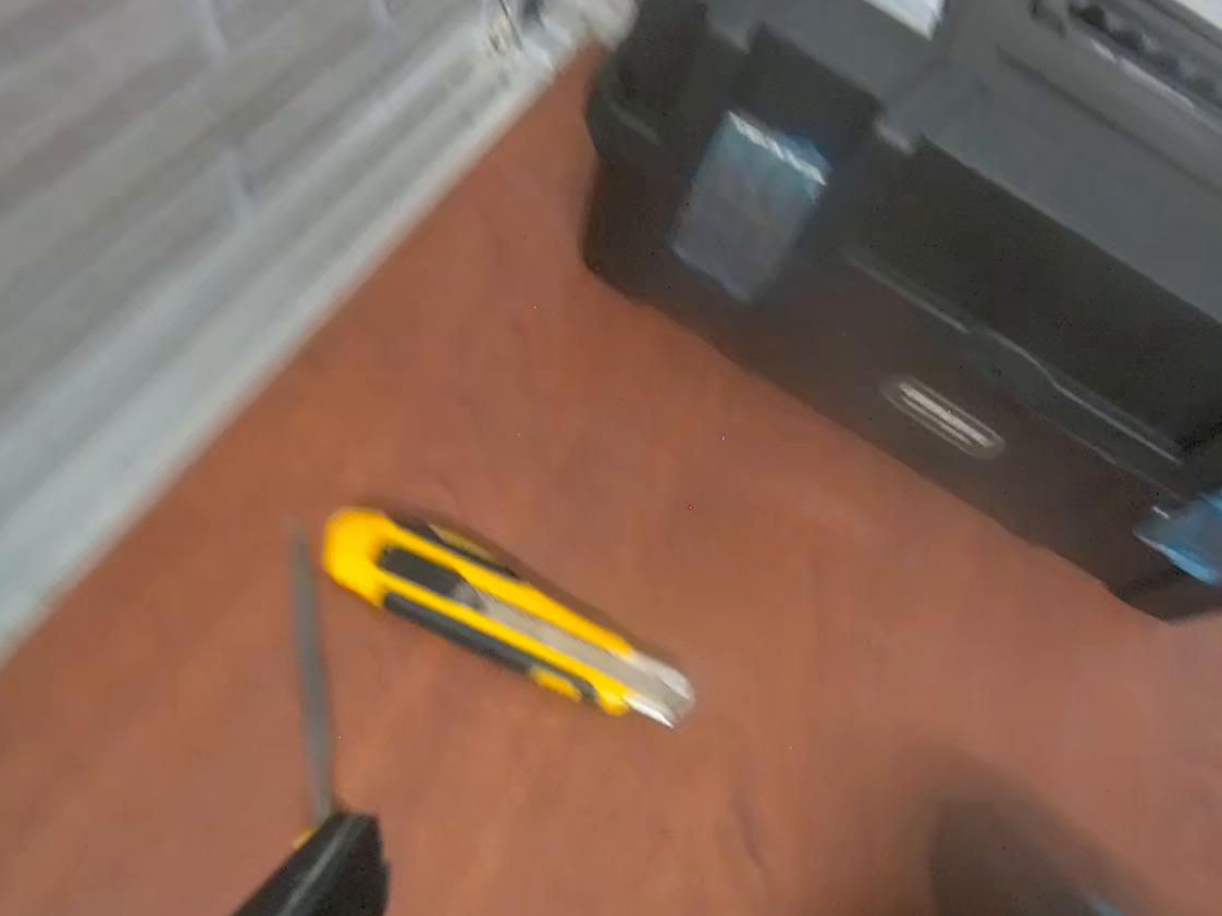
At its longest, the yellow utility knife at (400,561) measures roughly 16.6 cm.
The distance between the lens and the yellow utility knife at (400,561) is 29.5 cm.
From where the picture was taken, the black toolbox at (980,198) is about 27.2 cm away.
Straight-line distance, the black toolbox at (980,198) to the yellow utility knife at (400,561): 26.1 cm.
